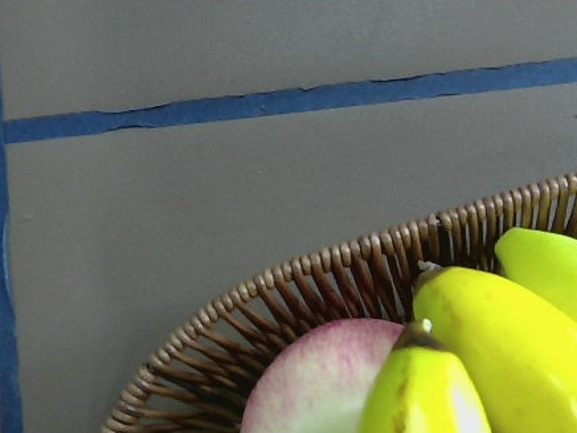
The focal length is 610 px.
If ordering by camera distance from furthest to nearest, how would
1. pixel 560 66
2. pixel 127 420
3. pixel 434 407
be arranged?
pixel 560 66
pixel 127 420
pixel 434 407

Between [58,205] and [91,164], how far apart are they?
2.2 cm

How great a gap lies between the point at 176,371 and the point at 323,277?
6.0 centimetres

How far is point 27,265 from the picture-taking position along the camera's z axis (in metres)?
0.261

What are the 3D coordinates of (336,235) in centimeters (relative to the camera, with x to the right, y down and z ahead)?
(2.0, 0.8, 24.8)

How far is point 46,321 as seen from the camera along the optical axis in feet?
0.846

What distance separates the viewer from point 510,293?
6.30 inches

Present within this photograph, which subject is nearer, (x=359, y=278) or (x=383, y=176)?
(x=359, y=278)

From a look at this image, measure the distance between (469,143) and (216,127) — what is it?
10.4 centimetres

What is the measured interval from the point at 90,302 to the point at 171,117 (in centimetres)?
8.4

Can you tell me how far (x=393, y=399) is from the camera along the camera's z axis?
0.139 metres

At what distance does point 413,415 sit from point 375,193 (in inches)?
4.98

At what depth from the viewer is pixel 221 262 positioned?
25.2 cm

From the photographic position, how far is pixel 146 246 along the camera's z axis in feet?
0.840

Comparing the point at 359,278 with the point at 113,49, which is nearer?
the point at 359,278

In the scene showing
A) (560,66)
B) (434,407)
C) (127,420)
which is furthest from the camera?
(560,66)

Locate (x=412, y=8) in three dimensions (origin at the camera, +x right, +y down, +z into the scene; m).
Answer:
(0.051, -0.085, 0.253)

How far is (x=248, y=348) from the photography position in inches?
8.86

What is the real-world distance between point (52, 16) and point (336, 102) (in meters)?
0.126

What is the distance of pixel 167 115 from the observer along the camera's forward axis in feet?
0.851

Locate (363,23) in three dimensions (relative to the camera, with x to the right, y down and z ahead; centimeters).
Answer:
(3.1, -7.9, 25.4)

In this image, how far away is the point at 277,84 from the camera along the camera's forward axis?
25.6cm

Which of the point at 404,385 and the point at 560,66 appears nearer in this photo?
the point at 404,385
